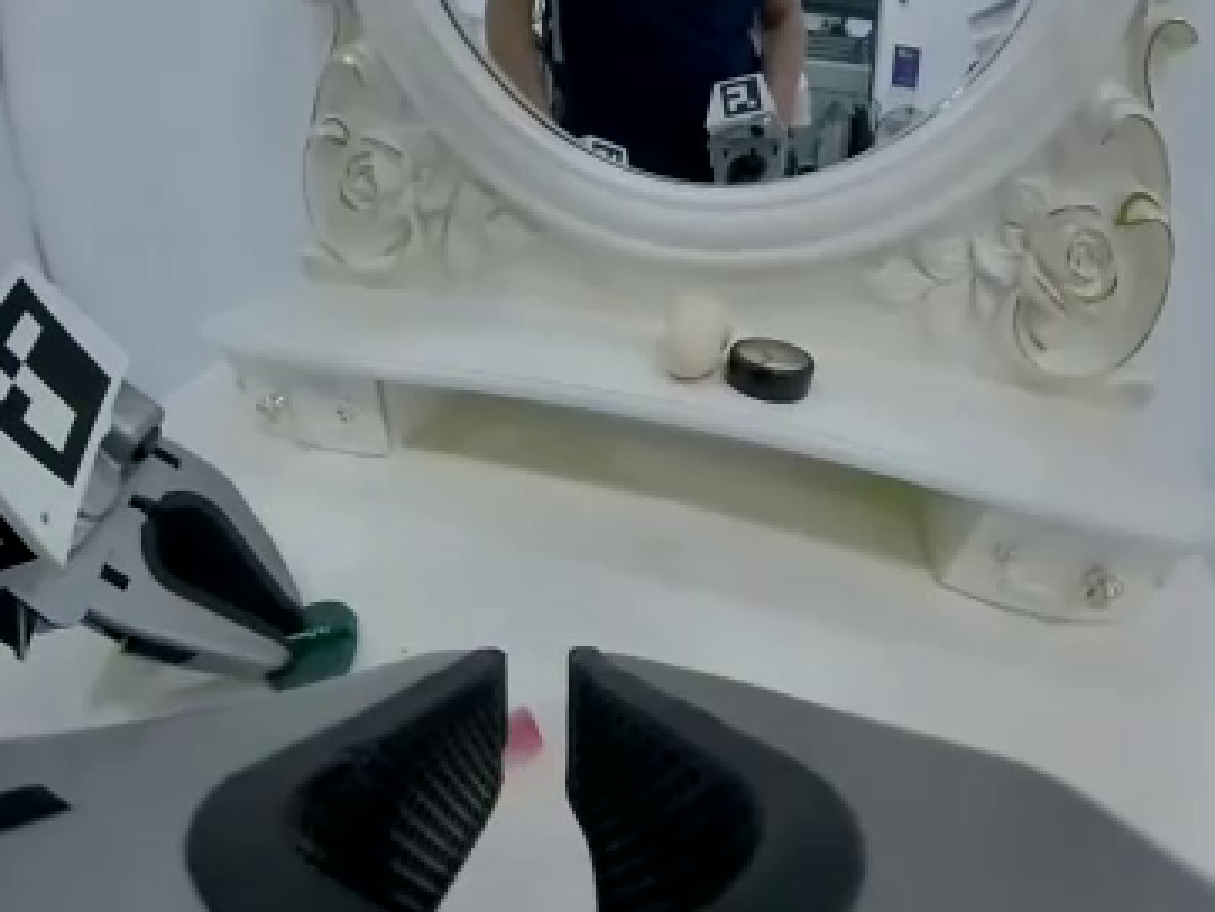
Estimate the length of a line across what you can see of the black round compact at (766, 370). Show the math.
Real span ≈ 4.8 cm
Edges: (725, 370), (812, 370)
Span in the image = 812 - 725 = 87 px
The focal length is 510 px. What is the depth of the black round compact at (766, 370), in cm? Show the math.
Distance from the camera = focal length · real span / span in the image = 510 · 4.8 / 87 = 28.1 cm
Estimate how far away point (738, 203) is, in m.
0.292
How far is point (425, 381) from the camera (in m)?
0.310
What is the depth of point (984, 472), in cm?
20.8
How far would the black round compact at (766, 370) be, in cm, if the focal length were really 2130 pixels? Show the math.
Distance from the camera = focal length · real span / span in the image = 2130 · 4.8 / 87 = 117.5 cm
